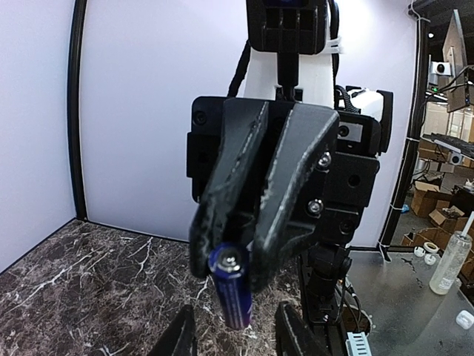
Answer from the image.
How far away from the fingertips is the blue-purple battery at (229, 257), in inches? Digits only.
2.0
